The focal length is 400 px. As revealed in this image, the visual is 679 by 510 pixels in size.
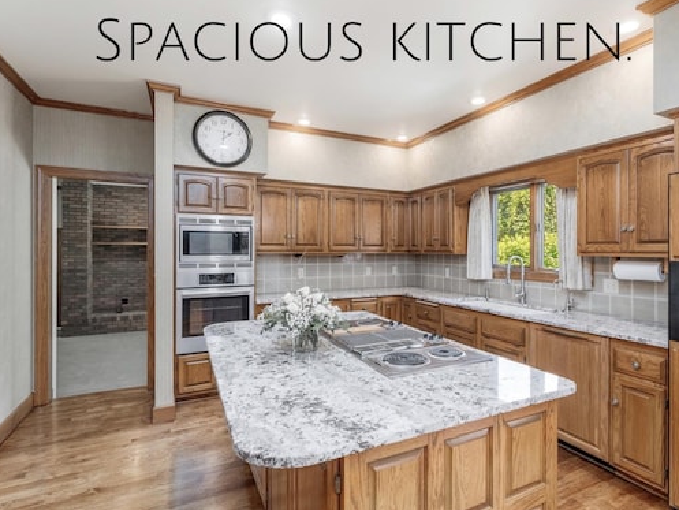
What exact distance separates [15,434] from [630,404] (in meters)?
4.39

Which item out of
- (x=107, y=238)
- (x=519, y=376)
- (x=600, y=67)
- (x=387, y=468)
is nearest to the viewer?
(x=387, y=468)

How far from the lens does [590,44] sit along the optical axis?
2526 mm

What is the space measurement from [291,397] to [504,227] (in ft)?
10.8

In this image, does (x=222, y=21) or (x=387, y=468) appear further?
(x=222, y=21)

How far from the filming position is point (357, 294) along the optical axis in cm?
451

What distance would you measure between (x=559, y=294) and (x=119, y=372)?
4.79 m

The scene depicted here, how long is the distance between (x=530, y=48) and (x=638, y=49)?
2.14ft

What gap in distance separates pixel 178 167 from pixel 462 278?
3.16 metres

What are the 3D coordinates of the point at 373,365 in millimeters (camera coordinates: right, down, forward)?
(154, 488, 1749)

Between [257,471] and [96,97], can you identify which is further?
[96,97]

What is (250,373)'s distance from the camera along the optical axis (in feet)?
5.50

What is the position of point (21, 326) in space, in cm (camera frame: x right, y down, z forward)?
(-271, 61, 353)

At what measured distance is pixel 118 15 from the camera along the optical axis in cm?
241

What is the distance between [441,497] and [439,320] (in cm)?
280

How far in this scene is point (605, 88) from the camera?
2641 mm

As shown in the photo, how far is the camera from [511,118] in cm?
343

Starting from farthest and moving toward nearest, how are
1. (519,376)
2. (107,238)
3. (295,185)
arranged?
(107,238) → (295,185) → (519,376)

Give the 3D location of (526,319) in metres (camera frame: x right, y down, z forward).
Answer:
(1.42, 0.49, 2.95)

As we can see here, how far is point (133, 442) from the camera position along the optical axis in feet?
10.0

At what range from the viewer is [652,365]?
2.15 metres

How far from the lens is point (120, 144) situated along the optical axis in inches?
160

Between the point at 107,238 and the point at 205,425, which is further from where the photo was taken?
the point at 107,238
